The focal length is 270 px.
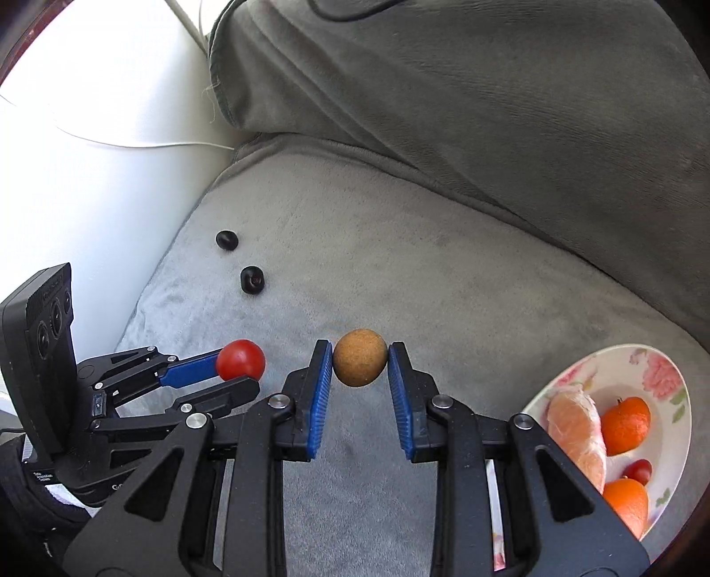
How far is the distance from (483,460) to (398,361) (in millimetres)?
56

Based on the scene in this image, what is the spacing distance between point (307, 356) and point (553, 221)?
0.199 metres

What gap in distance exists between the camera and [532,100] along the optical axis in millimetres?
80

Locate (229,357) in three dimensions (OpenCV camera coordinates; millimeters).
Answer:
(-79, 48, 152)

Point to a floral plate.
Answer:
[666,391]

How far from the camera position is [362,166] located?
0.249 meters

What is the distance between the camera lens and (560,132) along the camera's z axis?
0.084 m

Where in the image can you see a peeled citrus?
[577, 430]

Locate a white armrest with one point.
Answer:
(89,132)

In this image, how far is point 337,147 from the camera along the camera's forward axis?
0.849 ft

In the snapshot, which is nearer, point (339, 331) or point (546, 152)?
point (546, 152)

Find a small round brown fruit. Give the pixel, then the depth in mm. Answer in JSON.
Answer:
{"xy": [359, 357], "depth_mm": 112}

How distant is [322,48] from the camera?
13.5 cm

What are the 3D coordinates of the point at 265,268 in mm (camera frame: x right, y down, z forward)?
(-83, -11, 238)

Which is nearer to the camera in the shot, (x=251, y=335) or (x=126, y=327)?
(x=251, y=335)

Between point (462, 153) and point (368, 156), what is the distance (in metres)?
0.106

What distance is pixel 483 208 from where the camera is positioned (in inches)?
7.58

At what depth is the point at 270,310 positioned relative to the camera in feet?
0.715

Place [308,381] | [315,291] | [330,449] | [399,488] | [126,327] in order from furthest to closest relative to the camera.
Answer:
[126,327]
[315,291]
[330,449]
[399,488]
[308,381]

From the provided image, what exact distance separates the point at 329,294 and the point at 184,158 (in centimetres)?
27.7

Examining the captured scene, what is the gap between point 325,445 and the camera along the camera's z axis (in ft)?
0.529

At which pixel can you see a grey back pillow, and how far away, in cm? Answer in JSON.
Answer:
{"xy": [488, 111], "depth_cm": 10.5}

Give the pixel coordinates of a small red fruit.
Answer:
[639, 470]
